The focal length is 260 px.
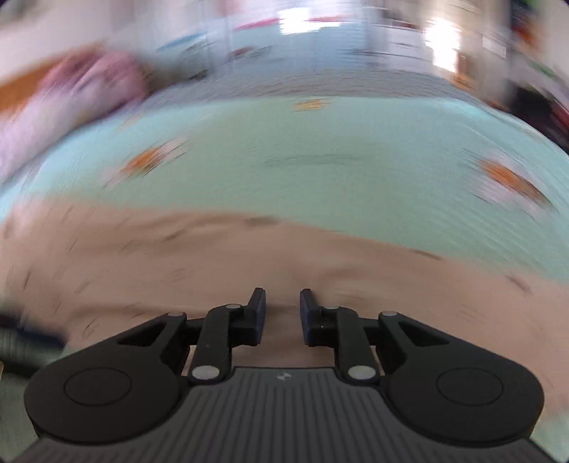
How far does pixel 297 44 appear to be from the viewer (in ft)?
5.705

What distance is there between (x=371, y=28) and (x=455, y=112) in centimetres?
172.3

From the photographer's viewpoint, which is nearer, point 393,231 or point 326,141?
point 393,231

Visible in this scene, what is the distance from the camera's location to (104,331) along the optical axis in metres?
0.140

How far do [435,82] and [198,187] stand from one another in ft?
3.728

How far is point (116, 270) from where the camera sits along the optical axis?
0.604 feet

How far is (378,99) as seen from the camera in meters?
0.563

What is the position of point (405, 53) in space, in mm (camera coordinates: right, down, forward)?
(935, -1417, 1577)

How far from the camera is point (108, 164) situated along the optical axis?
16.02 inches

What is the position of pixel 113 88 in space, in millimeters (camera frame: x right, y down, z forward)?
(-861, -720, 967)

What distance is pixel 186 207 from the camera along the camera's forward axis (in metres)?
0.260

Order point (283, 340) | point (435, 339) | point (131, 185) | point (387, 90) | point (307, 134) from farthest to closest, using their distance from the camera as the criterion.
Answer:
1. point (387, 90)
2. point (307, 134)
3. point (131, 185)
4. point (283, 340)
5. point (435, 339)

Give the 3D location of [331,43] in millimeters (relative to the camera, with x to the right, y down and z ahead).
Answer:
(357, -1511, 1698)

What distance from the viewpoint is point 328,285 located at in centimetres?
14.8

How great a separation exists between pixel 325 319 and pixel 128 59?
1582 mm

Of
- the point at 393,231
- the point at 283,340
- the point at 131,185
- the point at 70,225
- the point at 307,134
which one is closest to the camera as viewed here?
the point at 283,340

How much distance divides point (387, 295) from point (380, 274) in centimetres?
1.7

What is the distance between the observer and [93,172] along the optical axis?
15.49 inches

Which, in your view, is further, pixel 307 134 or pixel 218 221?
pixel 307 134

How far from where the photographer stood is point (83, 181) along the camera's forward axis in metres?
0.369

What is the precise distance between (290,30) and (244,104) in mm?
1681

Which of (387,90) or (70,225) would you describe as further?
(387,90)

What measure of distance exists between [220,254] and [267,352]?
0.297 ft
